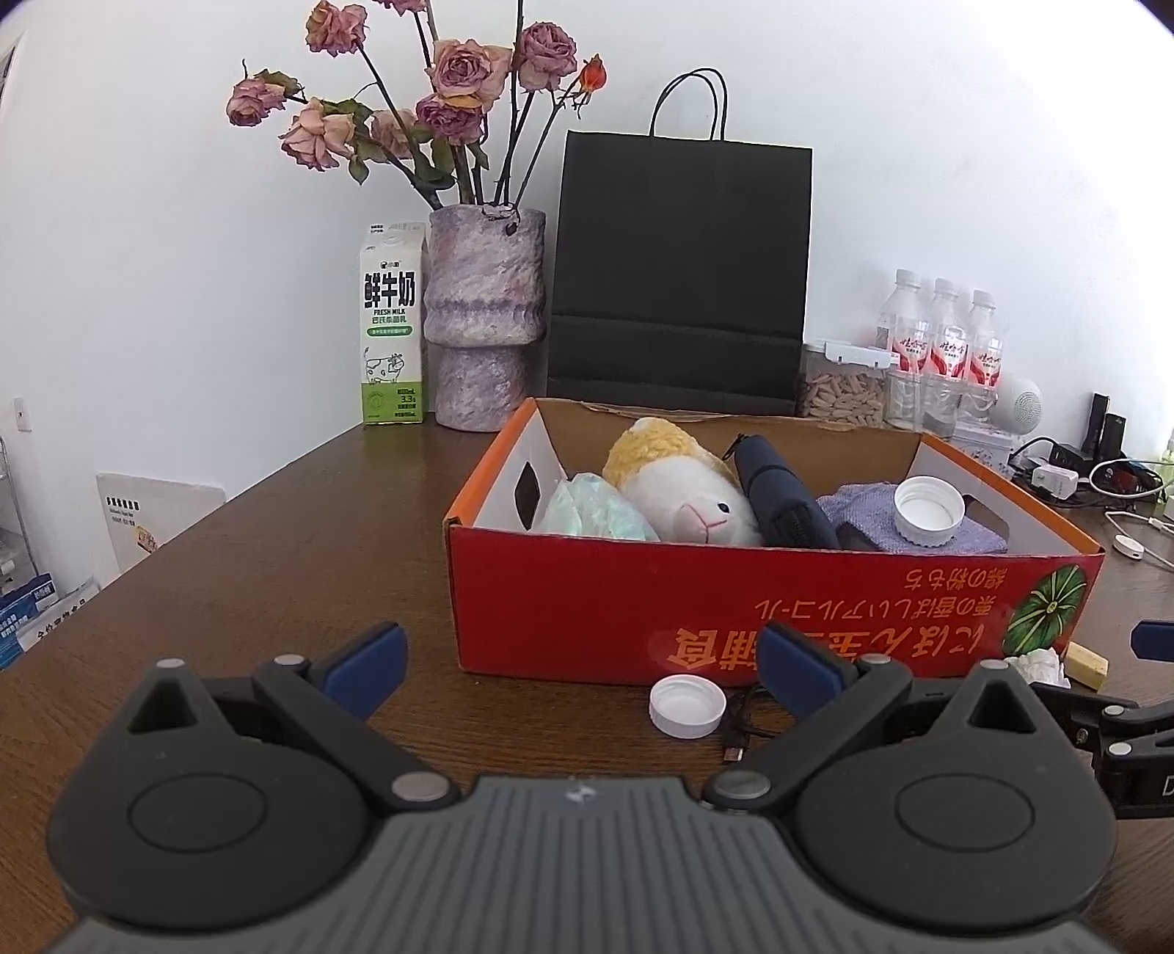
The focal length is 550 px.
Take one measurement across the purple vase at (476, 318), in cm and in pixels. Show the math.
Physical size ≈ 12.6 cm
Edge pixels: (425, 318), (544, 318)
Apparent size = 544 - 425 = 119 px
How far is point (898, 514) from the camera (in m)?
0.252
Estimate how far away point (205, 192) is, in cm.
60.6
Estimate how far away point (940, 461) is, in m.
0.367
